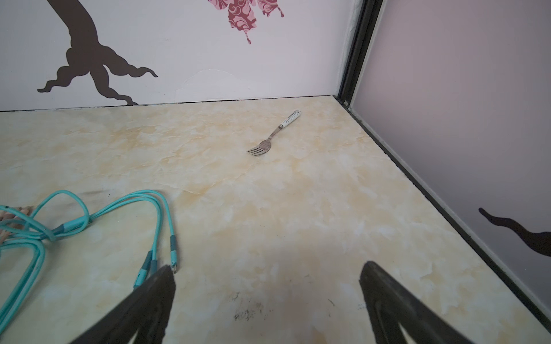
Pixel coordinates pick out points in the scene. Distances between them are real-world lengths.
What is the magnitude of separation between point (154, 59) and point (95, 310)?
45.3 cm

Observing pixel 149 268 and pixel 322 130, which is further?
pixel 322 130

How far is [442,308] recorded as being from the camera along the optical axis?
0.18 metres

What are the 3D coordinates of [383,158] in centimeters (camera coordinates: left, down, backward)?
(-20.0, -0.8, -33.2)

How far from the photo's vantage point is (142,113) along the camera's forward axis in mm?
420

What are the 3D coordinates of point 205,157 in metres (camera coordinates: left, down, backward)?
(0.103, -0.009, -0.322)

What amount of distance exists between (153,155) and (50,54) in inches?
13.51

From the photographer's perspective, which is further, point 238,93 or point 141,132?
point 238,93

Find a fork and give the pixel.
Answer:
(268, 142)

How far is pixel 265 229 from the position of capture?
233 mm

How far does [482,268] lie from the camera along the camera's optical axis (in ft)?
0.68

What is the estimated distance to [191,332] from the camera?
0.538ft

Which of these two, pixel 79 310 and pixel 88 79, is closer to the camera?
pixel 79 310

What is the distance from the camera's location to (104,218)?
238 millimetres

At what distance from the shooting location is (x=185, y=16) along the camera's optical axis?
1.350ft

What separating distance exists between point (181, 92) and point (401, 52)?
1.621 feet

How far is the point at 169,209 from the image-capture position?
249mm
